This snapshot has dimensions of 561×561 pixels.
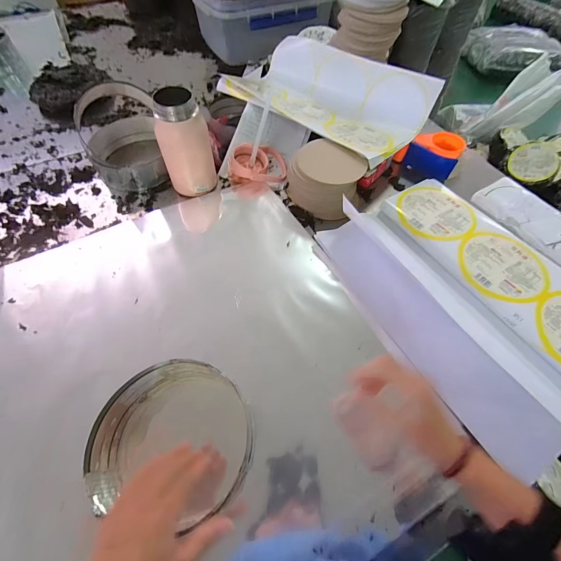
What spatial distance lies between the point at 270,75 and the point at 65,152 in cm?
58.7

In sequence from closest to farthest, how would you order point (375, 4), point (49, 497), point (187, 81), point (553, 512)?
point (553, 512), point (49, 497), point (375, 4), point (187, 81)

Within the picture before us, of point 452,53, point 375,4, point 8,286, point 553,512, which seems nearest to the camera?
point 553,512

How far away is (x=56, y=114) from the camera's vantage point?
0.82 metres

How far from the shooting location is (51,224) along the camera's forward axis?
617mm

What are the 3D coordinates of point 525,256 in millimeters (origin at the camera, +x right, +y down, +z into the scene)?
(462, -45, 556)

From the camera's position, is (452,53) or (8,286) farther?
(452,53)

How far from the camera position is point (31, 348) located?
0.47 meters

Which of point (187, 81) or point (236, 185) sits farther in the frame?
point (187, 81)

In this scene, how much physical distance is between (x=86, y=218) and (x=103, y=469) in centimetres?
49.2

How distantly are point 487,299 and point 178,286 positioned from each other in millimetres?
545

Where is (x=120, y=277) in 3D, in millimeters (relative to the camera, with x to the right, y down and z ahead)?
(-292, -5, 537)

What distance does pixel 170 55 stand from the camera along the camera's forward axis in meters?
1.01

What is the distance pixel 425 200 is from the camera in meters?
0.63

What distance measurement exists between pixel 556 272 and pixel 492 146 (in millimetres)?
929

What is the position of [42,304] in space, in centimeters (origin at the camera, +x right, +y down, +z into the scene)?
(-41.0, 4.2, 50.9)

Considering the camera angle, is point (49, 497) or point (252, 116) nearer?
point (49, 497)

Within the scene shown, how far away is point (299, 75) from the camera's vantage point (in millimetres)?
812

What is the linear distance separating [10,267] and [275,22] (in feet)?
3.25

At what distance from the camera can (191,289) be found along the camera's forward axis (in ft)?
1.74

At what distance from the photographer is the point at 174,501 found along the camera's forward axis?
27.8cm

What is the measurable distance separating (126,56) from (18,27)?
1.430 feet

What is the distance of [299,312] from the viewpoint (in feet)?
1.70
